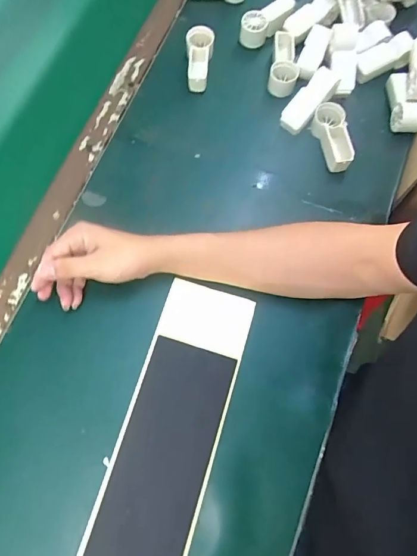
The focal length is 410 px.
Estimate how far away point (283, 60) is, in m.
0.575
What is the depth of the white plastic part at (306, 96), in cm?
55.1
